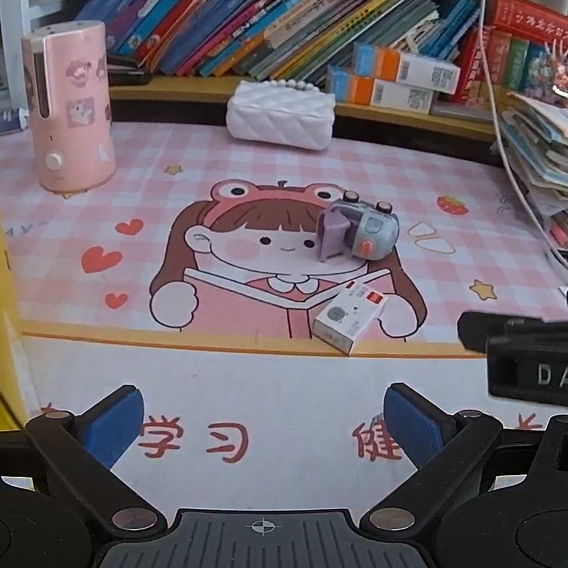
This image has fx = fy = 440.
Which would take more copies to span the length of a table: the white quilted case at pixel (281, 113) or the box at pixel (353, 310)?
the box
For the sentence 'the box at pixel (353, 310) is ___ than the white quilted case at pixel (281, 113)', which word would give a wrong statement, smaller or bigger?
bigger
